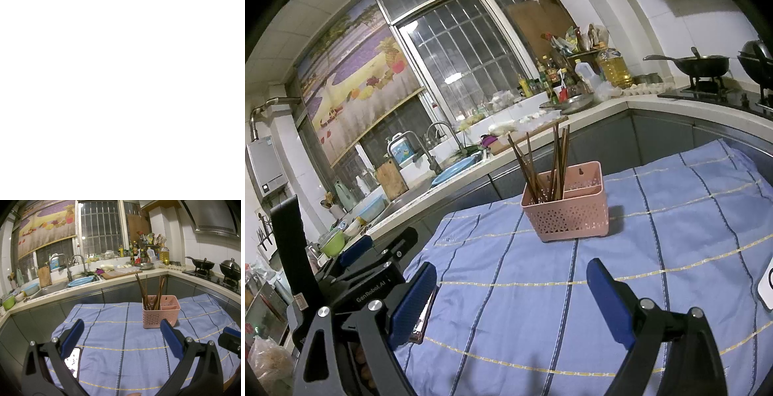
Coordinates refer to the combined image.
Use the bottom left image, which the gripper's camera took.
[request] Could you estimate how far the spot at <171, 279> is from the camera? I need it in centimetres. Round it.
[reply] 92 centimetres
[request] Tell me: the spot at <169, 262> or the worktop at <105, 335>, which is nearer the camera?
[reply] The worktop at <105, 335>
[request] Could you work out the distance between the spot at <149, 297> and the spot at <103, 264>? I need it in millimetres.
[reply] 854 millimetres
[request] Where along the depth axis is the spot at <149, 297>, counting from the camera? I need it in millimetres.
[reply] 412 millimetres
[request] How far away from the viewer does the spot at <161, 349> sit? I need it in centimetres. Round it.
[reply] 28 centimetres
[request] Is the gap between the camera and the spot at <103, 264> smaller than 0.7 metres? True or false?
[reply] False
